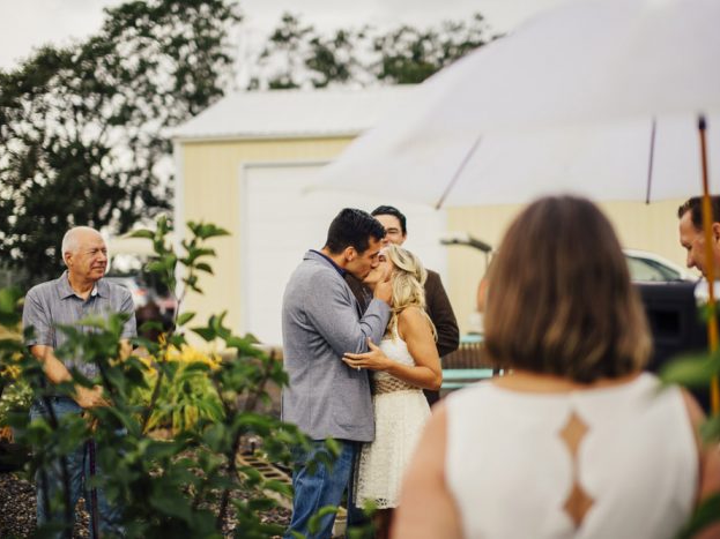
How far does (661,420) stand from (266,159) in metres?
13.0

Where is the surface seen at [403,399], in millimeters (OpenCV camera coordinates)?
(206, 612, 4366)

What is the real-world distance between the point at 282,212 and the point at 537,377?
12.6 m

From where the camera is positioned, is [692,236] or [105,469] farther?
[692,236]

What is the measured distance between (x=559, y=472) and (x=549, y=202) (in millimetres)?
512

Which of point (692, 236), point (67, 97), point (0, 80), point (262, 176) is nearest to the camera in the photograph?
point (692, 236)

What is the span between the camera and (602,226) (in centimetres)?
175

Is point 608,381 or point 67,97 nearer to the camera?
point 608,381

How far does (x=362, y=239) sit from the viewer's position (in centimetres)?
418

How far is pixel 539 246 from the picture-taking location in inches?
68.2

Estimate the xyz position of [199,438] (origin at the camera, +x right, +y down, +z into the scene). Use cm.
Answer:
(-42, 44, 245)

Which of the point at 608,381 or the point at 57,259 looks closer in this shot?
the point at 608,381

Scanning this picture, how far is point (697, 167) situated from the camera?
3.28 m

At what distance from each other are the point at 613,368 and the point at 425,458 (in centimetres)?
37

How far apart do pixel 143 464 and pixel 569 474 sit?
1.08 metres

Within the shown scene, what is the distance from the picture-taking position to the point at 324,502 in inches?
158

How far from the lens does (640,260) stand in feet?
39.4

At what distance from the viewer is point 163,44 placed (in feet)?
107

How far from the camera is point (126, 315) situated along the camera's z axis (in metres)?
2.21

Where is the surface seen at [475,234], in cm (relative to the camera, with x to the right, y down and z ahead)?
(170, -51, 1372)

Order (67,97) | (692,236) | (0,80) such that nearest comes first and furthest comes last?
(692,236) → (0,80) → (67,97)

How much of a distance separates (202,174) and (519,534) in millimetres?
13189

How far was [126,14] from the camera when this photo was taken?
31.4 metres
